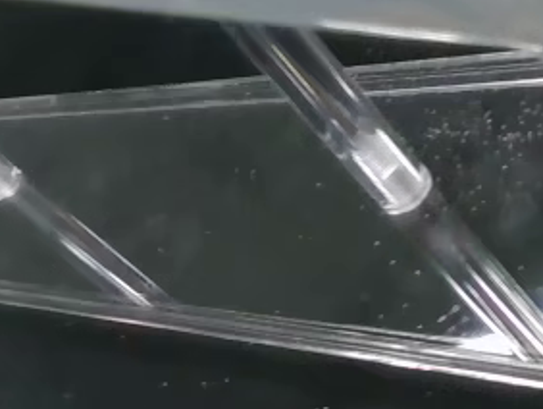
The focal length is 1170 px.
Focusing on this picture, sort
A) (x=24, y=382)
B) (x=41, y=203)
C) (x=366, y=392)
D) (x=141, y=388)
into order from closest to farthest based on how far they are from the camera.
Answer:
(x=366, y=392), (x=141, y=388), (x=24, y=382), (x=41, y=203)

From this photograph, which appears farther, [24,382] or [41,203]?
[41,203]

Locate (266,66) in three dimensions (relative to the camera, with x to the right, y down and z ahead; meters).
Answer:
(-0.001, -0.035, 0.301)

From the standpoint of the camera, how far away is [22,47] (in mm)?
563

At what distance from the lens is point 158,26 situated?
0.489m

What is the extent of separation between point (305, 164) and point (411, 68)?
0.143 ft

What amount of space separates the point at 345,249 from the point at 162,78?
0.158 m

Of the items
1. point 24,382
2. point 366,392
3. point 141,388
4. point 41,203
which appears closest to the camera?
point 366,392

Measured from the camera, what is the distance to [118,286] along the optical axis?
15.32 inches

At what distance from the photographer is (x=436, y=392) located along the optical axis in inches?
11.15

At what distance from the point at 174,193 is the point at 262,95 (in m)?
0.045

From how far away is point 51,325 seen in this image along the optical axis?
15.97 inches

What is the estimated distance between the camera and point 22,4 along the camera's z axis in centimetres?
59.5

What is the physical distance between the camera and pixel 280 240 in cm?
35.1

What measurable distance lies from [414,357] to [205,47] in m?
0.200

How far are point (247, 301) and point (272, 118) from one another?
0.075 m

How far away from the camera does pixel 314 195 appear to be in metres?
0.353

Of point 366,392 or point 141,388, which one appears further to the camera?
point 141,388

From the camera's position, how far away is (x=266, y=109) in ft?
1.306

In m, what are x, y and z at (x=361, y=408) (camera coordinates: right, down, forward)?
(0.023, 0.051, 0.295)

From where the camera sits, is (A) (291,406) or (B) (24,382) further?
(B) (24,382)

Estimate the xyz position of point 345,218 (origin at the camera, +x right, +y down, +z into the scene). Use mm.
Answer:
(21, 4, 338)

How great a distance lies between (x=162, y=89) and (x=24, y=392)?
0.424 ft
